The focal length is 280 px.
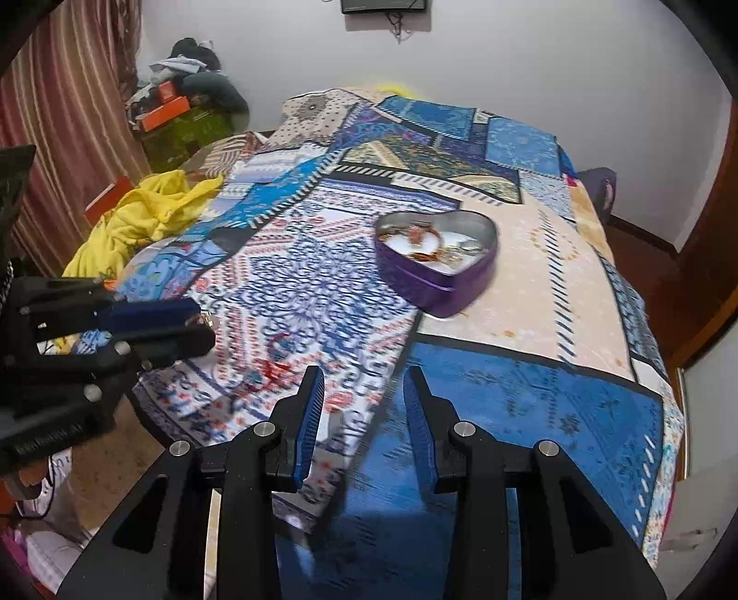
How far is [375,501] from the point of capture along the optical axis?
110 millimetres

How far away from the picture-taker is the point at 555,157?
1.666 ft

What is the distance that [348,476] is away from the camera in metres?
0.120

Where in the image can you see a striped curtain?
(60,129)

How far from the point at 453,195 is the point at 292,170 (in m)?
0.209

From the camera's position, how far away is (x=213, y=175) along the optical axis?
2.818ft

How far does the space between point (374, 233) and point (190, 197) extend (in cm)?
49.6

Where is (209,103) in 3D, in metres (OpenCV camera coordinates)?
(-0.867, -1.174, 1.173)

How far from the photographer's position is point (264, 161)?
0.564m

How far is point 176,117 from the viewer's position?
104.0cm

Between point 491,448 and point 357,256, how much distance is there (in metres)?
0.200

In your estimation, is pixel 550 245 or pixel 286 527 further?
pixel 550 245

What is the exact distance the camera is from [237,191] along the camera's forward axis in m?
0.532

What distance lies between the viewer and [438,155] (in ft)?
1.136

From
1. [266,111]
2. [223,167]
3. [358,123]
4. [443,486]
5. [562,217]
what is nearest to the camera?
[443,486]

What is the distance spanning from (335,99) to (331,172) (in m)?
0.386

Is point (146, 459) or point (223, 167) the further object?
point (223, 167)

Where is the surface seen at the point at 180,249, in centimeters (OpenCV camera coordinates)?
(-17.0, -5.3, 23.0)
